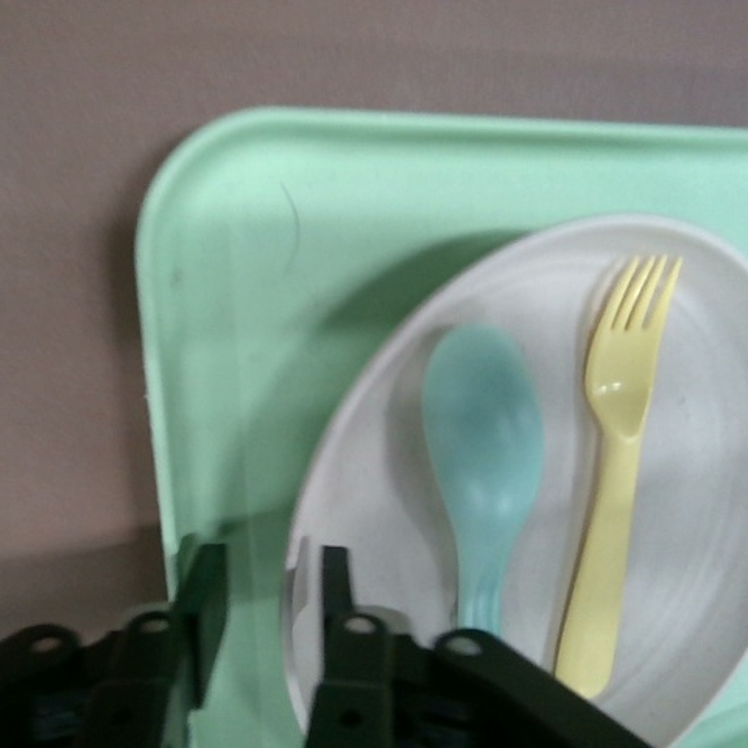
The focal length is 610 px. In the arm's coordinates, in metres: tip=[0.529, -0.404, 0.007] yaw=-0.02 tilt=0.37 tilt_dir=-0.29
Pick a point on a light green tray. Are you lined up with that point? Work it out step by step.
Light green tray: at (296, 229)
Where the gripper would land: (272, 609)
Gap right in the image: about 0.008 m
Gap up in the image: about 0.100 m
Image right, in the arm's axes = (cos(yaw), sin(yaw)) = (cos(-0.02), sin(-0.02)) = (1.000, -0.020)
Image up, in the arm's axes = (-sin(yaw), cos(yaw)) = (0.020, 1.000)
Move = gap right * image right + gap up * image up = 0.008 * (1.000, -0.020) + 0.100 * (0.020, 1.000) = (0.010, 0.100) m
Target = tip + move = (0.529, -0.404) + (0.010, 0.100) = (0.539, -0.304) m
Distance to move = sqrt(0.010^2 + 0.100^2) = 0.100 m
Lined up (within 0.02 m)? 0.100 >= 0.02, so no
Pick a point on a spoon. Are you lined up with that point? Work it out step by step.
Spoon: at (483, 429)
Where the gripper would land: (272, 609)
Gap right in the image: about 0.057 m
Gap up in the image: about 0.047 m
Image right, in the arm's axes = (cos(yaw), sin(yaw)) = (cos(-0.02), sin(-0.02)) = (1.000, -0.020)
Image up, in the arm's axes = (-sin(yaw), cos(yaw)) = (0.020, 1.000)
Move = gap right * image right + gap up * image up = 0.057 * (1.000, -0.020) + 0.047 * (0.020, 1.000) = (0.058, 0.046) m
Target = tip + move = (0.529, -0.404) + (0.058, 0.046) = (0.587, -0.358) m
Distance to move = sqrt(0.058^2 + 0.046^2) = 0.074 m
Lined up (within 0.02 m)? 0.074 >= 0.02, so no
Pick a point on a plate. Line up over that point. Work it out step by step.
Plate: at (719, 505)
Where the gripper would land: (272, 609)
Gap right in the image: about 0.161 m
Gap up in the image: about 0.007 m
Image right, in the arm's axes = (cos(yaw), sin(yaw)) = (cos(-0.02), sin(-0.02)) = (1.000, -0.020)
Image up, in the arm's axes = (-sin(yaw), cos(yaw)) = (0.020, 1.000)
Move = gap right * image right + gap up * image up = 0.161 * (1.000, -0.020) + 0.007 * (0.020, 1.000) = (0.161, 0.004) m
Target = tip + move = (0.529, -0.404) + (0.161, 0.004) = (0.690, -0.400) m
Distance to move = sqrt(0.161^2 + 0.004^2) = 0.161 m
Already lined up (within 0.02 m)? 0.161 >= 0.02, so no
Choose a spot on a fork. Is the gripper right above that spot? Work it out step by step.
Fork: at (622, 357)
Where the gripper would land: (272, 609)
Gap right in the image: about 0.104 m
Gap up in the image: about 0.064 m
Image right, in the arm's axes = (cos(yaw), sin(yaw)) = (cos(-0.02), sin(-0.02)) = (1.000, -0.020)
Image up, in the arm's axes = (-sin(yaw), cos(yaw)) = (0.020, 1.000)
Move = gap right * image right + gap up * image up = 0.104 * (1.000, -0.020) + 0.064 * (0.020, 1.000) = (0.105, 0.062) m
Target = tip + move = (0.529, -0.404) + (0.105, 0.062) = (0.634, -0.342) m
Distance to move = sqrt(0.105^2 + 0.062^2) = 0.122 m
Lined up (within 0.02 m)? 0.122 >= 0.02, so no
